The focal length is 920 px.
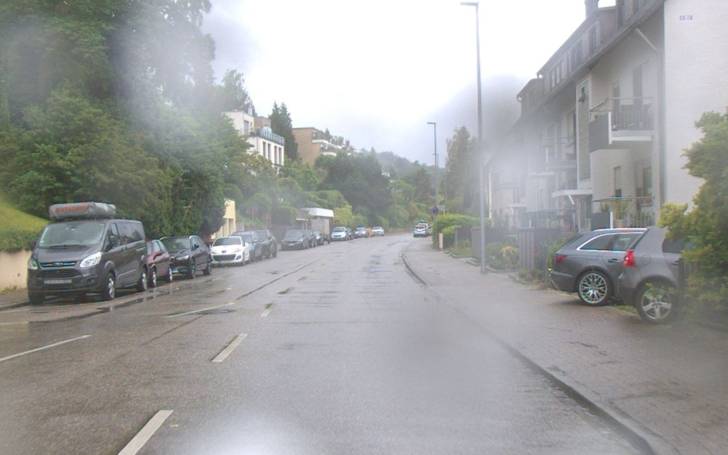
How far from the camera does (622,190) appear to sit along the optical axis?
1221 inches

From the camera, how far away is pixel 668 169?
25.8m

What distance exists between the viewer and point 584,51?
38496 mm

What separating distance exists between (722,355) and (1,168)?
3299 cm

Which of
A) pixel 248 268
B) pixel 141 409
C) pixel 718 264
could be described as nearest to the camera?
pixel 141 409

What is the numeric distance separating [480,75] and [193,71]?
45748 mm

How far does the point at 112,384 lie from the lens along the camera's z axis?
32.1 ft

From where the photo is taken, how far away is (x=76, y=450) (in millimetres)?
6780

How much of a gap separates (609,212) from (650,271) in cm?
1604

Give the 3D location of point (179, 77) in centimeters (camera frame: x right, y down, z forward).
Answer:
(-1441, -1120, 7170)

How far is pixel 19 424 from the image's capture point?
7.68 m

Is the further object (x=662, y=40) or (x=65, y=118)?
(x=65, y=118)

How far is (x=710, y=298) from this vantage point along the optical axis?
11771mm

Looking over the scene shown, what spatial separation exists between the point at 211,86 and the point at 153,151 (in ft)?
113

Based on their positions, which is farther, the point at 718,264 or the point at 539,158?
the point at 539,158

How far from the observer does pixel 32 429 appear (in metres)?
7.41

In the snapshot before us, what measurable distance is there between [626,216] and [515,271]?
408 cm

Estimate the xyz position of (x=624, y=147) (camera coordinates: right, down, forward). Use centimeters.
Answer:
(769, -223, 2705)

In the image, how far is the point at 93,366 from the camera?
11.2m

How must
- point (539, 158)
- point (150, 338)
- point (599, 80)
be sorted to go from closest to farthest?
point (150, 338) → point (599, 80) → point (539, 158)

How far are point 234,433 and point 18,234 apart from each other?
22.3 metres

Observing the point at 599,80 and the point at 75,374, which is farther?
the point at 599,80

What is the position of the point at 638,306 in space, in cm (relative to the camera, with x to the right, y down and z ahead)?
(422, 115, 1410)
